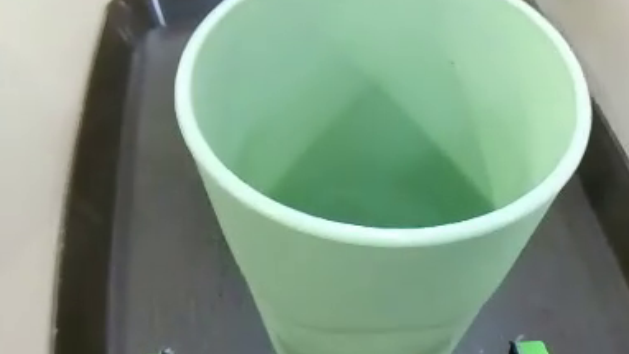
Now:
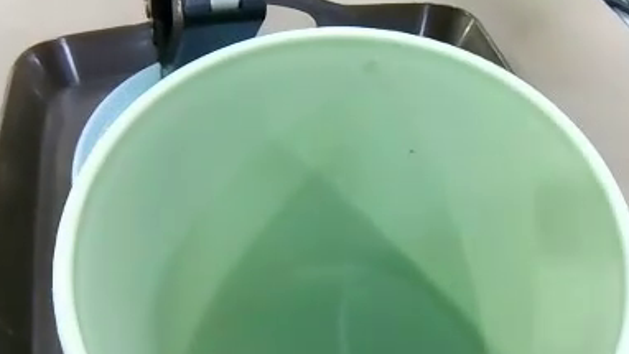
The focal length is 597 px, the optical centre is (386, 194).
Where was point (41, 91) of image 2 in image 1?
[129, 33]
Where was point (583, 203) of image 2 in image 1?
[539, 56]
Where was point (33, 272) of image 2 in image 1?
[121, 175]
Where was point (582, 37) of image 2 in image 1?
out of view
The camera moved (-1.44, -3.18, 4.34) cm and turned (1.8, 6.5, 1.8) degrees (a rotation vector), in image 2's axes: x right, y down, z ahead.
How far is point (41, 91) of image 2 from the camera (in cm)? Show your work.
In image 1: (129, 33)
Lens distortion: too large to triangulate
Estimated depth: about 30.2 cm
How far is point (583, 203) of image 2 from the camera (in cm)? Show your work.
In image 1: (539, 56)
Lens distortion: too large to triangulate
Estimated depth: about 10.0 cm
